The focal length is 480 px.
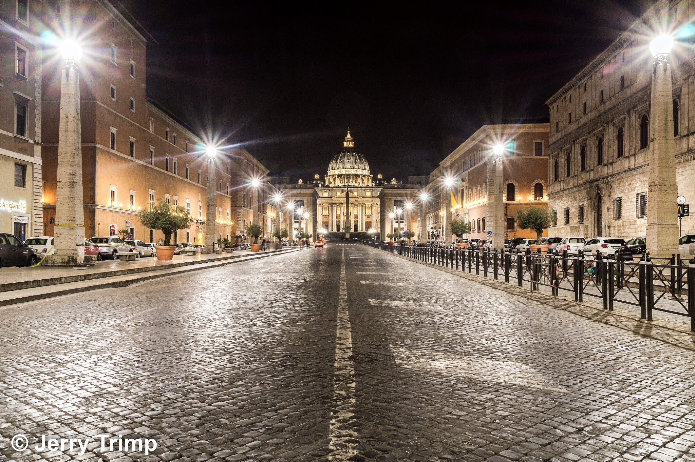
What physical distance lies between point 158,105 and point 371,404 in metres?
52.8

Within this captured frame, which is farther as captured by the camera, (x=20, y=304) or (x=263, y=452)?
(x=20, y=304)

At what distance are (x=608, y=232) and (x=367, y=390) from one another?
40.1 m

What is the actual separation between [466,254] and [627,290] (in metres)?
13.4

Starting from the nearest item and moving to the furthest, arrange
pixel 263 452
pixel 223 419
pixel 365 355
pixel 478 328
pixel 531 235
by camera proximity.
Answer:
pixel 263 452 < pixel 223 419 < pixel 365 355 < pixel 478 328 < pixel 531 235

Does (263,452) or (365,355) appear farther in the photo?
(365,355)

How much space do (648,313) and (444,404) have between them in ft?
21.2

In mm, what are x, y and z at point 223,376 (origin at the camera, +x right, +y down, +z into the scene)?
(-1228, 1442, 4777)

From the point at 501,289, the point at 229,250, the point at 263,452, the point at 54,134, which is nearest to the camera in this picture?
the point at 263,452

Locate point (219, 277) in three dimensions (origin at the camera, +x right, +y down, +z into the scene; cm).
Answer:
(-493, 179, 1856)

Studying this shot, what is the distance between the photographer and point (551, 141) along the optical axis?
54.0 meters

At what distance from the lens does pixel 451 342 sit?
255 inches

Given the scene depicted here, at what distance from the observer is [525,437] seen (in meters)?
3.33

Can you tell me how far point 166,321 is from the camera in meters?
8.13

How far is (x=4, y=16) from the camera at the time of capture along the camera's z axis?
85.9ft

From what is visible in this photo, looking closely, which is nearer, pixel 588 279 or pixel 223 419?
pixel 223 419

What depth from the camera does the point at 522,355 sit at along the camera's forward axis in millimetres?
5773

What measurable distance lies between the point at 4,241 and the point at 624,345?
877 inches

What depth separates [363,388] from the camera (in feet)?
14.2

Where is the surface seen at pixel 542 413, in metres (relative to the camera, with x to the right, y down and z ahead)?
(1.54, 1.44, 3.81)

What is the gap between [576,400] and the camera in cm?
410

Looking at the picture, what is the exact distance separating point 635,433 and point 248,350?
4.11m

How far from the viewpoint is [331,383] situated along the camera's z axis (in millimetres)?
4484
